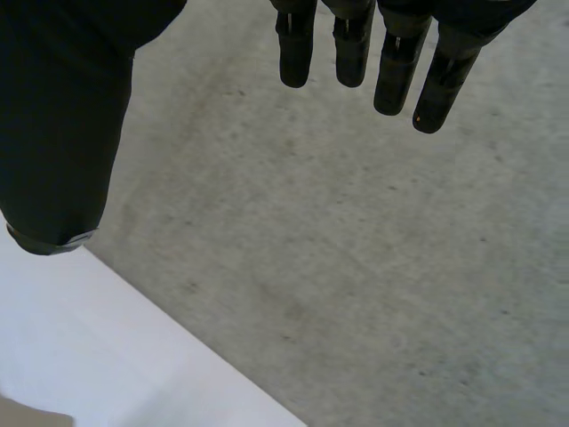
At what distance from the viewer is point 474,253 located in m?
0.610

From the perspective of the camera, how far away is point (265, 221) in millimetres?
653

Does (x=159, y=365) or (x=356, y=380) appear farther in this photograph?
(x=356, y=380)

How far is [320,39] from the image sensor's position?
63.2 cm

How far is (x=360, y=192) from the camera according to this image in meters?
0.631

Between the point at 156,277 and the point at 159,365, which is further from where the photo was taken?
the point at 156,277

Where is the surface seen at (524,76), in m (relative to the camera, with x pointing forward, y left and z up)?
(0.594, -0.417, 0.229)

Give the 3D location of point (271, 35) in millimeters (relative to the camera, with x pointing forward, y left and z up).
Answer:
(644, 18, 324)

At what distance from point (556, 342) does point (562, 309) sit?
0.059m

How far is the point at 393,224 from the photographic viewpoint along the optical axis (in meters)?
0.626

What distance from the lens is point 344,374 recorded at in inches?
25.31

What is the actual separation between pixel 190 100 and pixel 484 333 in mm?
683

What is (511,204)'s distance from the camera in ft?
1.972

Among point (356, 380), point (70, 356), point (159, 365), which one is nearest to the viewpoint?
point (70, 356)

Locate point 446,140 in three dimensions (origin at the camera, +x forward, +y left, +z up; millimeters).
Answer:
(612, -290, 122)

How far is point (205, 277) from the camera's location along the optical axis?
0.670 meters

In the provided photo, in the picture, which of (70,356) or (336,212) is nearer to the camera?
(70,356)

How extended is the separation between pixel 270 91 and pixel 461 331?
55.2 cm

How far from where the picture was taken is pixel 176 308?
2.224 ft

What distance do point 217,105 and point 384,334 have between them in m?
0.524

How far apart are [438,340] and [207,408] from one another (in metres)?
0.409

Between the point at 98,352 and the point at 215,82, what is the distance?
1.606 feet

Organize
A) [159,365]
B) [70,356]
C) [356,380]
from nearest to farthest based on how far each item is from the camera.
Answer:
[70,356] → [159,365] → [356,380]
